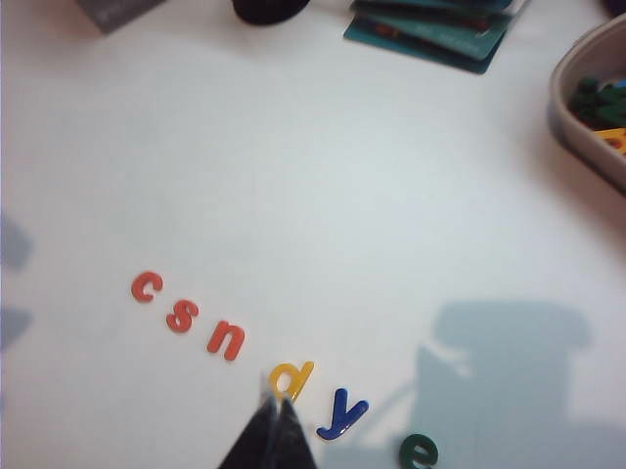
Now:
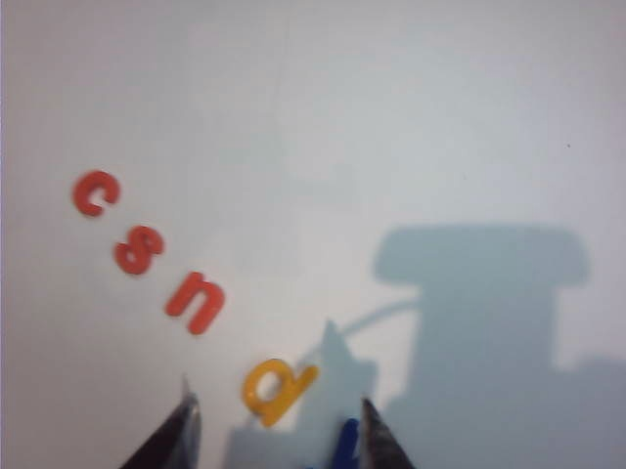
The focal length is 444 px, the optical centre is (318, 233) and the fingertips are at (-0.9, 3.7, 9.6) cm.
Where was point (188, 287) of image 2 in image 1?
[219, 331]
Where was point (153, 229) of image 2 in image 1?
[190, 301]
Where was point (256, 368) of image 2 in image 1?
[273, 372]
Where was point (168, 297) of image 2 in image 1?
[207, 340]
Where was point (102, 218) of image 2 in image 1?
[152, 301]
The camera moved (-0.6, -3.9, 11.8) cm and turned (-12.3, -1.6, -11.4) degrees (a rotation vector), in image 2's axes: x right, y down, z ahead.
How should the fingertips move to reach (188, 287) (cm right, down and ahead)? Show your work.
In image 1: (219, 331)
Lens distortion: small
Without the rotation = (219, 331) rotated by (12.3, 1.6, 11.4) degrees = (226, 215)
Disparity in y = 215 - 287 = -72 px
Pixels from centre = 215 - 233 = -18 px
Depth = (focal length * move down - pixels from centre * move ahead) / disparity = (444 * (-3.9) - (-18) * 11.8) / (-72) = (-1731.6 - (-212.4)) / (-72) = -1519.2 / (-72) = 21.1 cm
Right of the camera = (x - centre x) * depth / focal length = (188 - 318) * 21.1 / 444 = -6.2 cm
Down from the camera = (y - centre y) * depth / focal length = (287 - 233) * 21.1 / 444 = 2.6 cm
From the fingertips = (right, down, depth) - fingertips = (-6.2, 2.6, 21.1) - (-0.9, 3.7, 9.6) = (-5.3, -1.1, 11.5) cm
Would closing now pinch that exact spot? no
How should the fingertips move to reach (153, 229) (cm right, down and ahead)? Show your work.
In image 1: (190, 301)
Lens distortion: small
Without the rotation = (190, 301) rotated by (12.3, 1.6, 11.4) degrees = (202, 180)
Disparity in x = 202 - 153 = 49 px
Pixels from centre = 202 - 318 = -116 px
Depth = (focal length * move right - pixels from centre * move ahead) / disparity = (444 * (-0.6) - (-116) * 11.8) / 49 = (-266.4 - (-1368.8)) / 49 = 1102.4 / 49 = 22.5 cm
Right of the camera = (x - centre x) * depth / focal length = (153 - 318) * 22.5 / 444 = -8.4 cm
Down from the camera = (y - centre y) * depth / focal length = (229 - 233) * 22.5 / 444 = -0.2 cm
From the fingertips = (right, down, depth) - fingertips = (-8.4, -0.2, 22.5) - (-0.9, 3.7, 9.6) = (-7.5, -3.9, 12.9) cm
Would closing now pinch that exact spot? no
